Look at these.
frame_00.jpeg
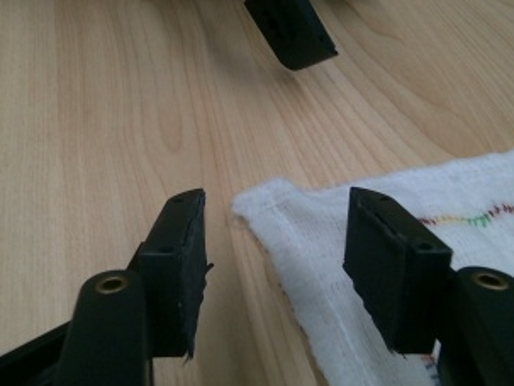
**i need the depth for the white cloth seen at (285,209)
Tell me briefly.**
14 cm.

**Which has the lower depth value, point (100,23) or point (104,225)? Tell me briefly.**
Going with point (104,225).

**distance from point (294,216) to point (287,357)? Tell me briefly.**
Around 5 cm, point to point.

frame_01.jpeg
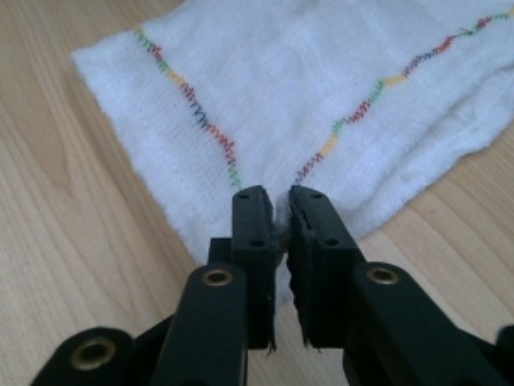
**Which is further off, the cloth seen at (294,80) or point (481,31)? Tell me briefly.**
Point (481,31).

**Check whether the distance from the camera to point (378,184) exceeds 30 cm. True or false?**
false

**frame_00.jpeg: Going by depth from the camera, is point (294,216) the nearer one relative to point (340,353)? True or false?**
false

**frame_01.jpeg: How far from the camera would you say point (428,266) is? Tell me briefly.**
Roughly 14 cm from the viewpoint.

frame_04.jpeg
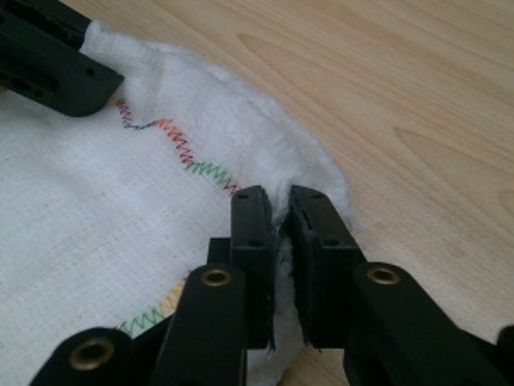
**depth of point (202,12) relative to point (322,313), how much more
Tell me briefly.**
9 cm, approximately.

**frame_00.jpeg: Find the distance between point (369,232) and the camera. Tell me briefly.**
Around 8 cm.

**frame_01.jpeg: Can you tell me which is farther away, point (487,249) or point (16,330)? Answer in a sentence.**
I think point (487,249).

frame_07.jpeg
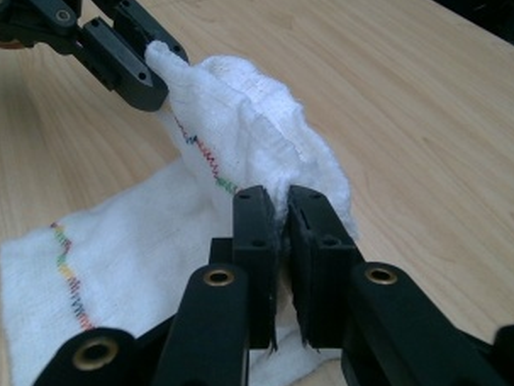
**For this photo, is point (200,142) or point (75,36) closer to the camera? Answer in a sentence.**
Point (200,142) is the nearer one.

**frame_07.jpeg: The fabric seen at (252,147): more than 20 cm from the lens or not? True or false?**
false

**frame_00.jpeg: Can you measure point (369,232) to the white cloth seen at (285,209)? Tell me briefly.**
Around 6 cm, point to point.

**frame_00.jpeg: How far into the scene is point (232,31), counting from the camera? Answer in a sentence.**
It's about 19 cm away.

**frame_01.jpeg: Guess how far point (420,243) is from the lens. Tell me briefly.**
Looks like 15 cm.

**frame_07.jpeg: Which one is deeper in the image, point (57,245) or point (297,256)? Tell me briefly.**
Point (57,245).

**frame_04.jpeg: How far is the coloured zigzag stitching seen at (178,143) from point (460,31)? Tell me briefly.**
13 cm

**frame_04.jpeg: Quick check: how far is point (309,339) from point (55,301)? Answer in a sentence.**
They're about 6 cm apart.

